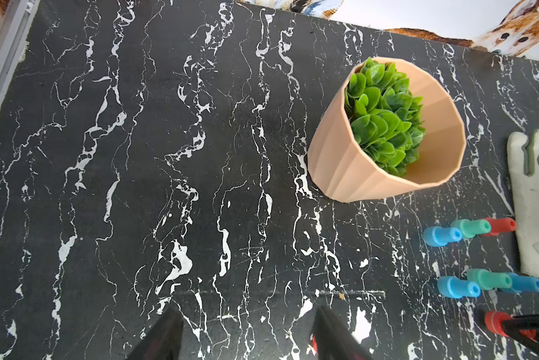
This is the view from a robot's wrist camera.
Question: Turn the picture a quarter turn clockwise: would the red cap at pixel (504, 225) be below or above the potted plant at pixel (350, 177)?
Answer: Below.

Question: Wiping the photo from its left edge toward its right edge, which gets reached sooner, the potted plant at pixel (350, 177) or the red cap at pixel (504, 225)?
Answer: The potted plant.

